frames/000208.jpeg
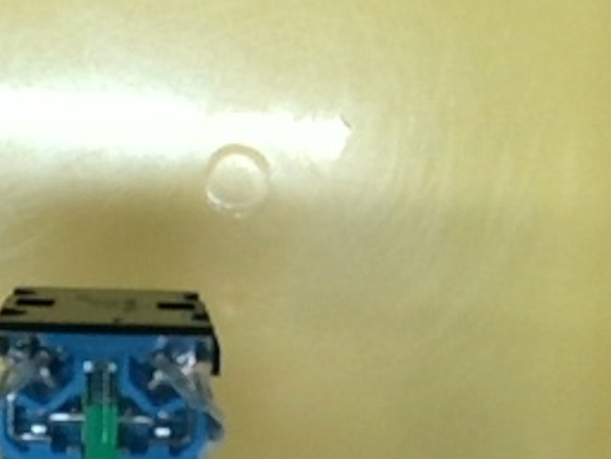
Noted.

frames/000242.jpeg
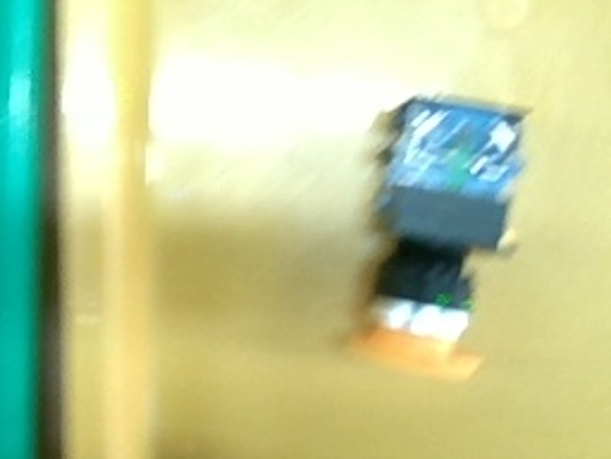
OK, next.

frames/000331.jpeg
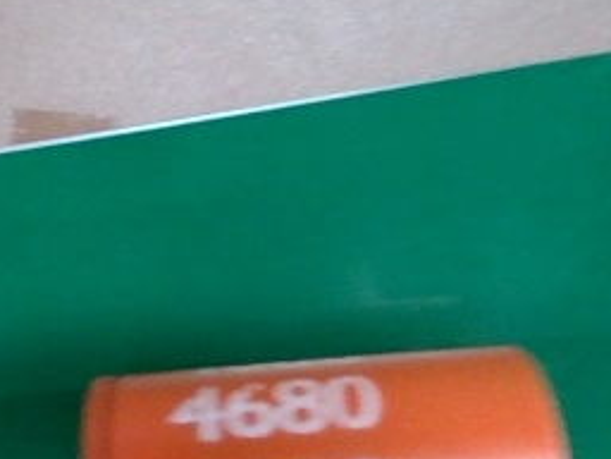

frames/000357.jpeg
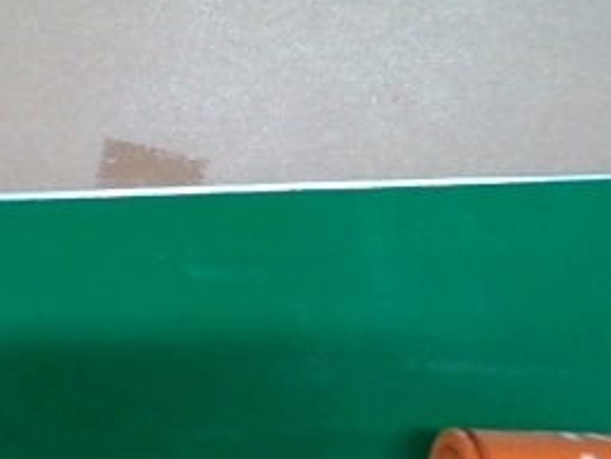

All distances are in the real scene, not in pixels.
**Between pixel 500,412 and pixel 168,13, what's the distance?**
About 13.9 centimeters.

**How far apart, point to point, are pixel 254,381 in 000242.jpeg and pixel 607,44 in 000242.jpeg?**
Somewhere around 15.1 centimeters.

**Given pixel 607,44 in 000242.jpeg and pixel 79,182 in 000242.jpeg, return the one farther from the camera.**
Pixel 607,44 in 000242.jpeg is the farther one.

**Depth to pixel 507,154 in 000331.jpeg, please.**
Approximately 19.2 centimeters.

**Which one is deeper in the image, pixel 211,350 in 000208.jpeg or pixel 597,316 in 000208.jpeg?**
I'd go with pixel 597,316 in 000208.jpeg.

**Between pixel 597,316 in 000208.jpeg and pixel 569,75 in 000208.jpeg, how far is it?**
They're about 5.9 centimeters apart.

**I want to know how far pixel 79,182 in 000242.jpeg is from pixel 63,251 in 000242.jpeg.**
~2.8 centimeters

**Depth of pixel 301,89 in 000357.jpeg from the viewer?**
About 26.0 centimeters from the camera.

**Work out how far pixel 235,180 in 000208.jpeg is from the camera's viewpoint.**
Around 22.3 centimeters.

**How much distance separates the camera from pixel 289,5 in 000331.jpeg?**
Its depth is about 25.7 centimeters.

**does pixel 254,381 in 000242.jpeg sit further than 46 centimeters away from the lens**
nope

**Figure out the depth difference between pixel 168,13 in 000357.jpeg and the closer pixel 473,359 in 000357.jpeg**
by 6.4 centimeters

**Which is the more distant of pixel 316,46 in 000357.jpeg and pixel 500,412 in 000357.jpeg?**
Pixel 316,46 in 000357.jpeg is further away.

